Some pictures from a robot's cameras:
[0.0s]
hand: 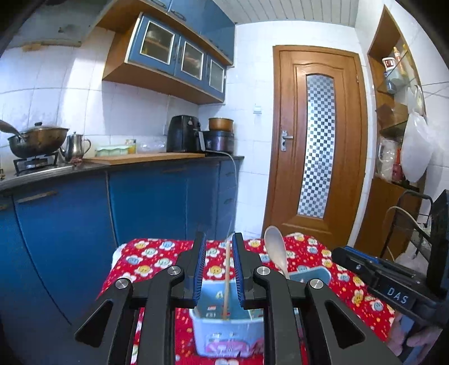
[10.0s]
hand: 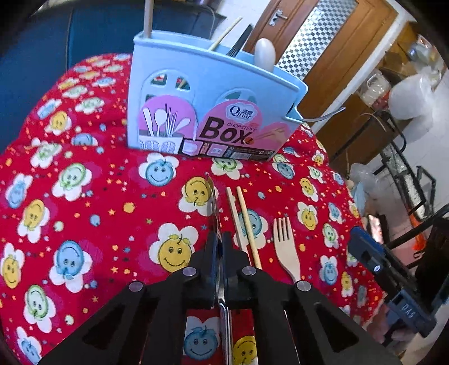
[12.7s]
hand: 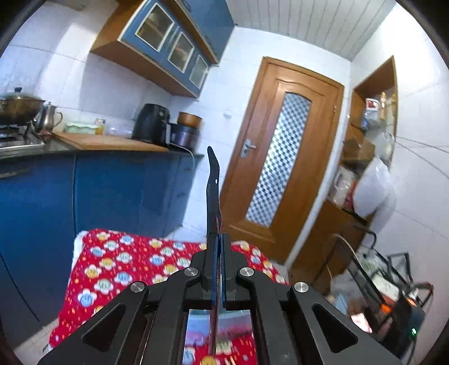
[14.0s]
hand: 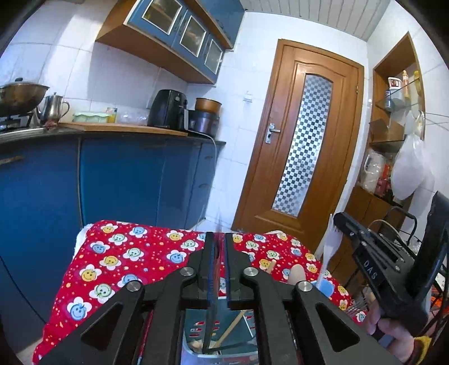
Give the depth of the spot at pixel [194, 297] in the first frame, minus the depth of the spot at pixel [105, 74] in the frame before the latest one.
-69 cm.
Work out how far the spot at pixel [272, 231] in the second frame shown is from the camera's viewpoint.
16 cm.
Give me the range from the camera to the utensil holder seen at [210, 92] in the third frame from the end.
12 cm.
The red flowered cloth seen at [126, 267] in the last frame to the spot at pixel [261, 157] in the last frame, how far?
135 cm.
